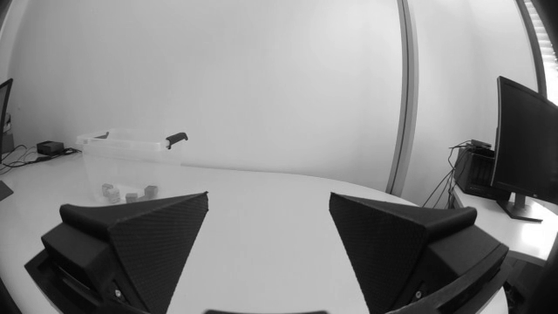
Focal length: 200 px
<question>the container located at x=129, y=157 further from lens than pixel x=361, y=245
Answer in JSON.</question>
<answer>{"result": true}</answer>
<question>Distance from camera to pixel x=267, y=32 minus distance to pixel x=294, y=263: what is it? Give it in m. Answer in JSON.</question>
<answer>{"result_m": 0.383}</answer>
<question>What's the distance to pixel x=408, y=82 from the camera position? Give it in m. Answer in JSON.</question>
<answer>{"result_m": 0.553}</answer>
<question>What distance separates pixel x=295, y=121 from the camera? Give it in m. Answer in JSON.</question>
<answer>{"result_m": 0.776}</answer>
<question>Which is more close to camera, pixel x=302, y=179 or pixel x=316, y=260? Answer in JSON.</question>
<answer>{"result": "pixel x=316, y=260"}</answer>
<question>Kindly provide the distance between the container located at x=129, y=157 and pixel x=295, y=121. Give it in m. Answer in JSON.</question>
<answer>{"result_m": 0.602}</answer>
